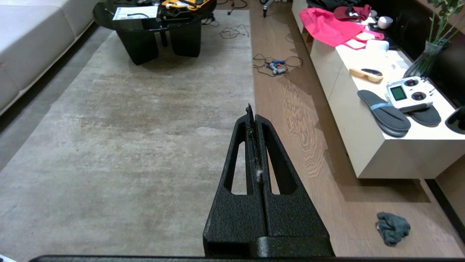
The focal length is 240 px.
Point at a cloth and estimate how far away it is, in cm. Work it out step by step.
Pixel: (393, 227)
Opposite edges: (379, 233), (405, 218)
Size in pixels = √((405 − 379)² + (233 − 218)²) = 30 px
True size ≈ 13.1 cm
Depth = focal length × true size ÷ size in pixels = 240 × 13.1 ÷ 30 = 104.8 cm
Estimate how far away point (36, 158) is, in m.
1.334
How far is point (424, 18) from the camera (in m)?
1.183
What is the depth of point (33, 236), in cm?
105.4
